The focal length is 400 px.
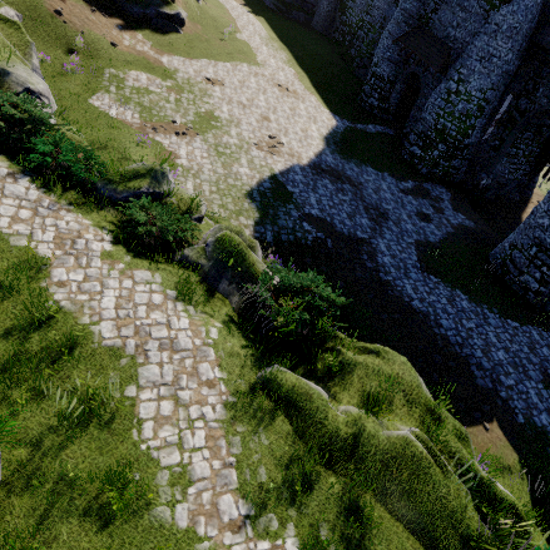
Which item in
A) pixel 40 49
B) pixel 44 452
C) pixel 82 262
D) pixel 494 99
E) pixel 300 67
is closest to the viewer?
pixel 44 452

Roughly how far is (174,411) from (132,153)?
12.6 metres

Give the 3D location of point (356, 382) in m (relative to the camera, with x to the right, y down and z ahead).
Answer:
(1.98, 2.61, 9.25)

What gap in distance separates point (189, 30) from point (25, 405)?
30.9 meters

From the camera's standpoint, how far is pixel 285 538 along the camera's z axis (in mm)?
6450

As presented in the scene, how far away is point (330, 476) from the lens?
7336mm

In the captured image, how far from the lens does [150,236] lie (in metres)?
11.1

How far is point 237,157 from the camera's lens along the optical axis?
66.4 ft

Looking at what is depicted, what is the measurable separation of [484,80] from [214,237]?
804 inches

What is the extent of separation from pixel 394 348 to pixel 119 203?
9.80m

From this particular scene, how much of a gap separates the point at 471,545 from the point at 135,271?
9.31m

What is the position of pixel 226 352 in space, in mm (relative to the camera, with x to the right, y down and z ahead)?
(-1060, 1798, 9154)

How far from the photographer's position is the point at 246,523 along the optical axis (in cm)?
652

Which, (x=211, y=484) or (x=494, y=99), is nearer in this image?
(x=211, y=484)

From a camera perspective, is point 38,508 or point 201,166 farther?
point 201,166

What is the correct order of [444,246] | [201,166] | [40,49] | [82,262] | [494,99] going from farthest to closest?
[494,99] → [40,49] → [444,246] → [201,166] → [82,262]

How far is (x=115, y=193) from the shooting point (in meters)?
12.1

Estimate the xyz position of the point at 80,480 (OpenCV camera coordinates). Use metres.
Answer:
(-3.06, 3.31, 6.54)

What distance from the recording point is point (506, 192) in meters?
27.1

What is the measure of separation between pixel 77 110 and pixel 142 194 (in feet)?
32.5

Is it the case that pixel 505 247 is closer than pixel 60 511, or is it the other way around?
pixel 60 511

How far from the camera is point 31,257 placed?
31.9ft

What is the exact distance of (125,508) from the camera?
6.36m
